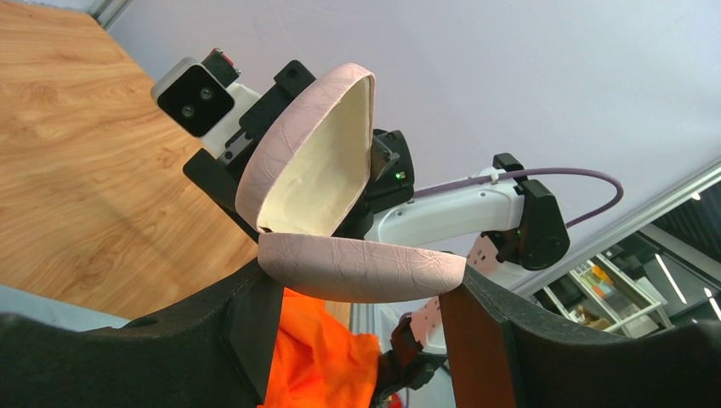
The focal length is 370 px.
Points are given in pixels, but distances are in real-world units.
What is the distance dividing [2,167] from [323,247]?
42.0 centimetres

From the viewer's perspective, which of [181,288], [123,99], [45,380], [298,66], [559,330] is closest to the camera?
[45,380]

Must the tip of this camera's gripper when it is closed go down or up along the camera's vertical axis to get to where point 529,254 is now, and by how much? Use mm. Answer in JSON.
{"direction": "down", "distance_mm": 36}

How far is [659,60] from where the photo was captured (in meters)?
0.705

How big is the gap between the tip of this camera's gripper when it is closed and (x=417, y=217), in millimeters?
238

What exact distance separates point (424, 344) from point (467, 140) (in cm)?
43.2

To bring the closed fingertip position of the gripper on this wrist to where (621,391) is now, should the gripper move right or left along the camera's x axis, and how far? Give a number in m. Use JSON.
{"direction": "right", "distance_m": 0.033}

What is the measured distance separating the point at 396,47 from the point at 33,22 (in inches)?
21.89

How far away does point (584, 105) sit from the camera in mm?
740

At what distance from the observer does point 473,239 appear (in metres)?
0.843

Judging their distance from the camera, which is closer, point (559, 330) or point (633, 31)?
point (559, 330)

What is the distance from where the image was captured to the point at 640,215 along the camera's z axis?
0.812 m

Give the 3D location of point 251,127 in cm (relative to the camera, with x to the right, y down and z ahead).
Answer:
(-8.1, -5.6, 25.6)

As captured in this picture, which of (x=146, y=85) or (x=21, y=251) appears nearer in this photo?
(x=21, y=251)

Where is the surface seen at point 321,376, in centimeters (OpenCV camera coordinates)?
(-6.3, 23.5, 50.7)

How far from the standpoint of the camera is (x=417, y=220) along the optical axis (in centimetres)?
38.2

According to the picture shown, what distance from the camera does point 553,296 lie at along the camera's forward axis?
14.501 feet

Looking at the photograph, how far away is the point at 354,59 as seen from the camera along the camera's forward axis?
0.711 m

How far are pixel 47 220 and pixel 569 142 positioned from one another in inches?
33.82

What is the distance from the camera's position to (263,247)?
10.1 cm

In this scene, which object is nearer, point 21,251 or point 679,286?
point 21,251

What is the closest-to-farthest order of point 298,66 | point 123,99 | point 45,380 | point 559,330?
point 45,380 → point 559,330 → point 298,66 → point 123,99

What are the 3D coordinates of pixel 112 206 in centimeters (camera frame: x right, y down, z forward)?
(-29.3, -0.2, 41.9)

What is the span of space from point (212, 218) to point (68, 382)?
1.833 ft

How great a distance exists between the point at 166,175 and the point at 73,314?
0.867 feet

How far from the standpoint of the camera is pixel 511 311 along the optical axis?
83 mm

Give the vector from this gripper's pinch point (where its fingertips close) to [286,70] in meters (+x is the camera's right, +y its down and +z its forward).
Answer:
(-0.055, -0.112, 0.102)
